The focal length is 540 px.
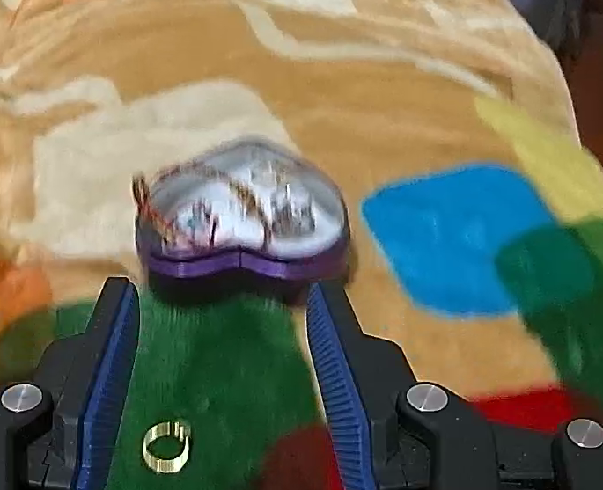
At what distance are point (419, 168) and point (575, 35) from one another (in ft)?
4.292

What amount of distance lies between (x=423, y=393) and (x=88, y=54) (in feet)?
1.278

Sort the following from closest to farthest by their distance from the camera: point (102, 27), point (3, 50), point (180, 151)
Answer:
point (180, 151), point (102, 27), point (3, 50)

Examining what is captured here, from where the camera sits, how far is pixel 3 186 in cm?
31.9

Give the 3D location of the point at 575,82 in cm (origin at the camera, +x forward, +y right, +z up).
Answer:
(131.9, 77.1, 41.0)

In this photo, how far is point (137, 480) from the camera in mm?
198

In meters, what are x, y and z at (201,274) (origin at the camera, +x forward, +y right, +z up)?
(0.239, -0.044, -0.014)

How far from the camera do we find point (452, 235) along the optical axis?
275 millimetres

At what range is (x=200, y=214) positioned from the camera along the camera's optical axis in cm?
26.6

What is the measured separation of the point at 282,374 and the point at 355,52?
26.2 centimetres

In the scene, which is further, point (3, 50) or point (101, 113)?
point (3, 50)

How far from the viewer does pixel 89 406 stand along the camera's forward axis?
80 millimetres

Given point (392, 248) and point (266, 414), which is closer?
point (266, 414)

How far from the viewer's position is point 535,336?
233 millimetres

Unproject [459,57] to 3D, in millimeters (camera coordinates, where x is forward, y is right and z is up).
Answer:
(528, 169, 188)

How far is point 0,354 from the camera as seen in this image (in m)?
0.229

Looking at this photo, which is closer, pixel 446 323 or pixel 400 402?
pixel 400 402

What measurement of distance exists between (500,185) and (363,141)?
88 mm

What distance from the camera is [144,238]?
0.794 feet

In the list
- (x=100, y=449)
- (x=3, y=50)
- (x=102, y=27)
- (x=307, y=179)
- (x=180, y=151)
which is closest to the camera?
(x=100, y=449)

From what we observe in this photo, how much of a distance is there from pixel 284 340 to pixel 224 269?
4.1 cm

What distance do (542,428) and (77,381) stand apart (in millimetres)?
187

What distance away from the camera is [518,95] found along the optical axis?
506mm
